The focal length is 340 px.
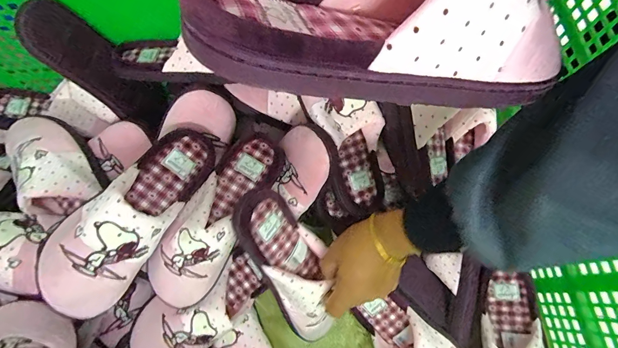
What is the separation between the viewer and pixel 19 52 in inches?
19.15

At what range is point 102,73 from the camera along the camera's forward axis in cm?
46.9

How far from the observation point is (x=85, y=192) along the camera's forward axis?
1.446 ft

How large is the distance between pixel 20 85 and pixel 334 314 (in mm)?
594

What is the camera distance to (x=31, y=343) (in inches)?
13.54

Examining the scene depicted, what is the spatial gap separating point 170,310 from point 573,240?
43.8 centimetres

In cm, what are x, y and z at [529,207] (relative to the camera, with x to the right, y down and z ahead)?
(14.3, 2.2, 22.3)

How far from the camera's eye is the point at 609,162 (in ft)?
0.597

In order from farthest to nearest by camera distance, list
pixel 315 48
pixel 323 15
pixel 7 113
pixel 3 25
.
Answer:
pixel 7 113
pixel 3 25
pixel 323 15
pixel 315 48

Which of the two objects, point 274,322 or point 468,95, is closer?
point 468,95

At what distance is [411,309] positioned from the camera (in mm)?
507

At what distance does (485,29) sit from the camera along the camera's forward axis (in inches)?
6.69

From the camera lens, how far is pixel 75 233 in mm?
350

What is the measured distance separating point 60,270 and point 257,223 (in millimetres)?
204

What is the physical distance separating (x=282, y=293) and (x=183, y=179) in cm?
19.2

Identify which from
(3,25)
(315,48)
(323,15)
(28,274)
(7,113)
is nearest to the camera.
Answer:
(315,48)

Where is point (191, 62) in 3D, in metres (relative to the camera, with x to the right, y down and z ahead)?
(-0.153, -0.144, 0.445)

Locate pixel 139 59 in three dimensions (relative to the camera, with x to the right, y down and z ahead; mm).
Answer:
(-233, -157, 470)

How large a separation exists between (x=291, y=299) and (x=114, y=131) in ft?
1.118

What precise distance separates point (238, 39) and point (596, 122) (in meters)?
0.193

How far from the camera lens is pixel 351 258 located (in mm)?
373

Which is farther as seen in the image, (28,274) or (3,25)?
(3,25)

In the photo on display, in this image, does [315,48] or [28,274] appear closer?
[315,48]
